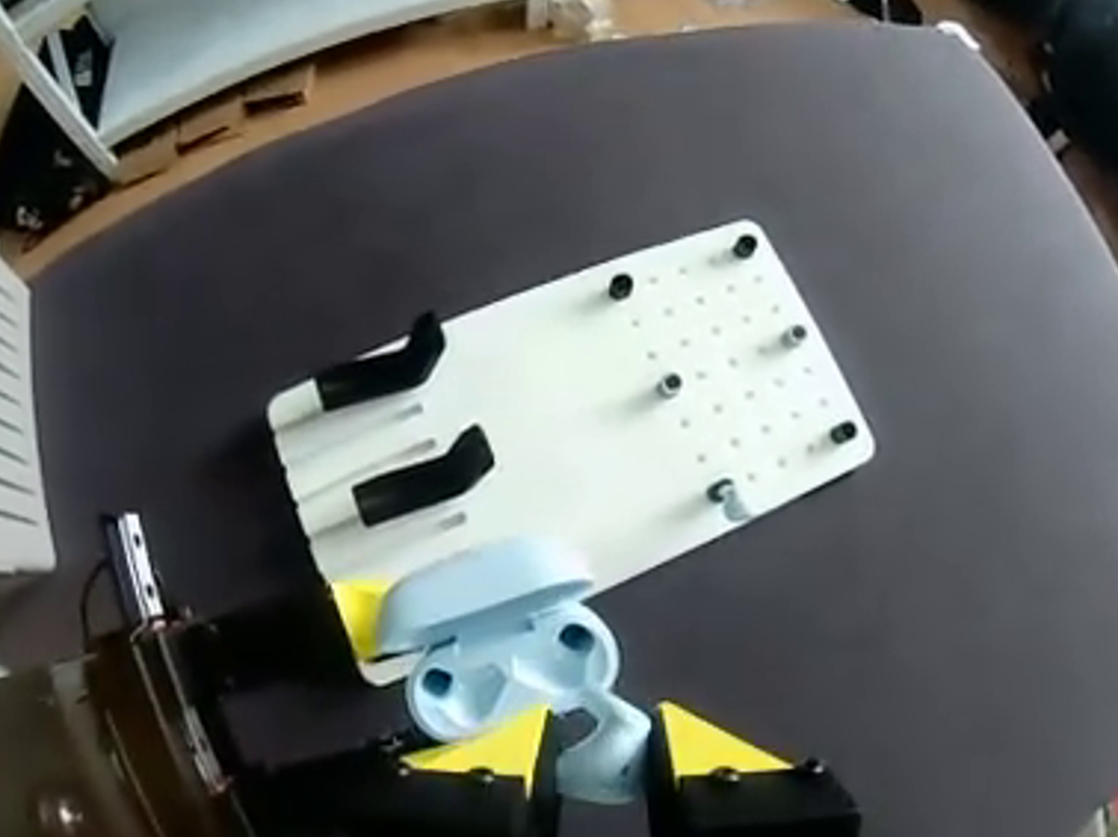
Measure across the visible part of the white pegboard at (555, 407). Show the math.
Real size ~ 15.7 cm
Edges: (510, 299), (627, 577)
Size in pixels = sqrt((627 - 510)**2 + (577 - 299)**2) = 302 px
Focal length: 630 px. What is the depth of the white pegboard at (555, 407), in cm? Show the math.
Distance = focal length * real size / size in pixels = 630 * 15.7 / 302 = 32.8 cm
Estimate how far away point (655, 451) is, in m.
0.316
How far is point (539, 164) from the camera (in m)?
0.343
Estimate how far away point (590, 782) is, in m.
0.104
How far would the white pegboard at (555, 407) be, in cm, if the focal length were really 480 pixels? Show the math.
Distance = focal length * real size / size in pixels = 480 * 15.7 / 302 = 25.0 cm
